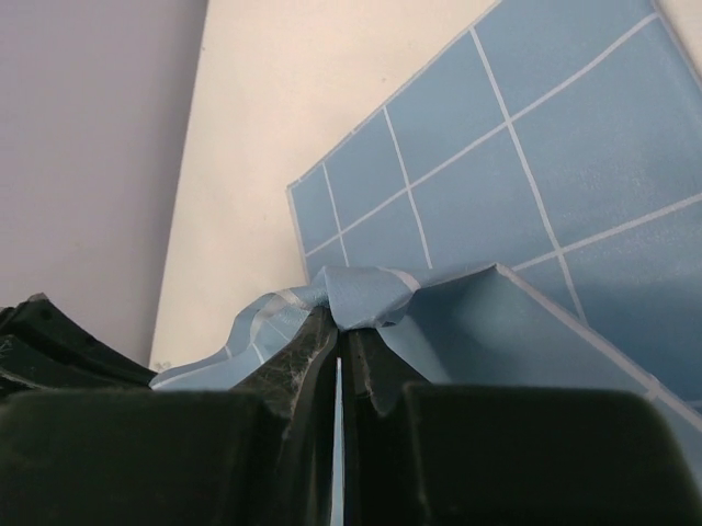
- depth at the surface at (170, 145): 677mm.
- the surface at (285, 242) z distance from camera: 426mm.
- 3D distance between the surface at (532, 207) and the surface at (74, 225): 662mm.
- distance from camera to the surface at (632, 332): 202mm.
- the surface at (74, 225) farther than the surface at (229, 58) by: 110mm.
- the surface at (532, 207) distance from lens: 237mm.
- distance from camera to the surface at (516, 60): 245mm.
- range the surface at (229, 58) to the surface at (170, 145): 213mm.
